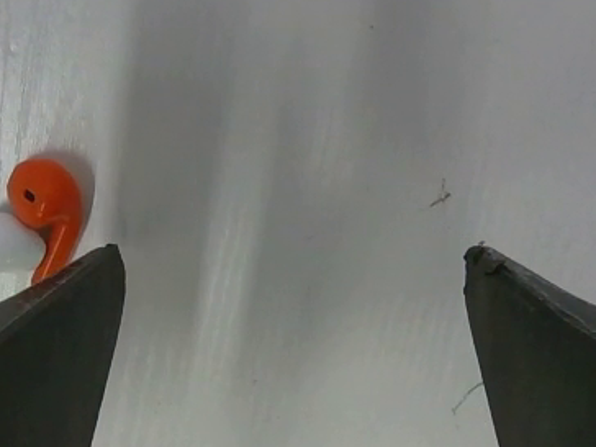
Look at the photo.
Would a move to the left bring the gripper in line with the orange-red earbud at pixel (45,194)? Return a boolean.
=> true
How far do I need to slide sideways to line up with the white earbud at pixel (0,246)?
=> Best guess: 7.0 centimetres left.
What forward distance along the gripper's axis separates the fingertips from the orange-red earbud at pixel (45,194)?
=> 0.8 centimetres more.
